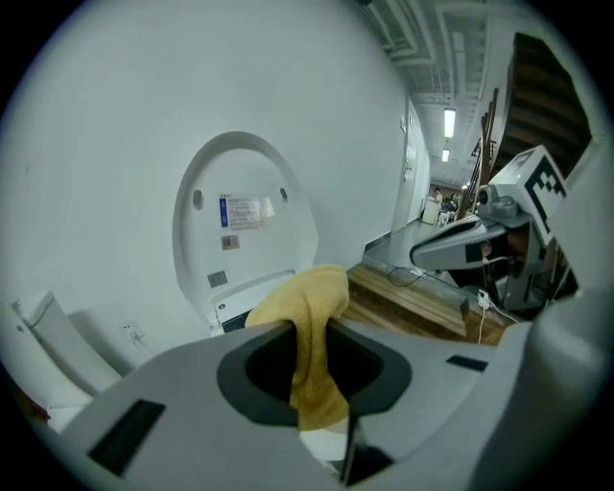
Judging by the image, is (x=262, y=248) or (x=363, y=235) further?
(x=363, y=235)

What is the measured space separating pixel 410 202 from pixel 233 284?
2971 millimetres

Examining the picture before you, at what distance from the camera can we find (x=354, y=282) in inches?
43.20

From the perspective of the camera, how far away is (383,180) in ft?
3.955

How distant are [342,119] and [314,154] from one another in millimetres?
321

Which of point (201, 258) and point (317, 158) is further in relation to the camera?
point (317, 158)

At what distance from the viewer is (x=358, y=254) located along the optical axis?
4.245 feet

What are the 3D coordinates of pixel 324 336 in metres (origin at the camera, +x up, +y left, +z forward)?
(-0.062, -0.013, 0.091)

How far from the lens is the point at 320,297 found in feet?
0.326

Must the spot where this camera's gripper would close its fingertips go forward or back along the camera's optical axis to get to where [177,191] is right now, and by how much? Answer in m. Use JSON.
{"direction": "forward", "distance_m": 0.128}

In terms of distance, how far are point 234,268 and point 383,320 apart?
949 mm

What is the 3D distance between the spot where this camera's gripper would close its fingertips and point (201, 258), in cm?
35.8

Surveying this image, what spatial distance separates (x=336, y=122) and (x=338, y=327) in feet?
2.897

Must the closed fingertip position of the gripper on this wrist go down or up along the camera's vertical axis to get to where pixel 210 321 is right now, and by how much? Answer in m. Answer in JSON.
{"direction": "down", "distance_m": 0.155}

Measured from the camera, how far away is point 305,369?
0.093 metres

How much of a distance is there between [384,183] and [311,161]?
0.998 metres

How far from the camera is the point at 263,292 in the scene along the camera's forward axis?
17.57 inches

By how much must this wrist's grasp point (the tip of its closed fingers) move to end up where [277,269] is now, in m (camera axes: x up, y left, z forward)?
(-0.028, 0.108, 0.386)

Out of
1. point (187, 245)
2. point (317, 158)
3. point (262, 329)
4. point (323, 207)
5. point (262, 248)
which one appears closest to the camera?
point (262, 329)

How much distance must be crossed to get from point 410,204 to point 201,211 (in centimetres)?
300.7

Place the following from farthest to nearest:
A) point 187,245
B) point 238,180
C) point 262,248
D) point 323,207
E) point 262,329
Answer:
point 323,207
point 262,248
point 238,180
point 187,245
point 262,329

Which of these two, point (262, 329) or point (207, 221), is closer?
point (262, 329)

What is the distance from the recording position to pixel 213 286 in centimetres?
35.6

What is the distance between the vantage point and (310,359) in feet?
0.307

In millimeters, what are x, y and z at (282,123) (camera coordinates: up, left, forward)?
(462, 89, 440)

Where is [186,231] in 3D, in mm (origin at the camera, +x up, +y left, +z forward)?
(38, 296, 298)

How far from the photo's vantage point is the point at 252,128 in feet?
1.256
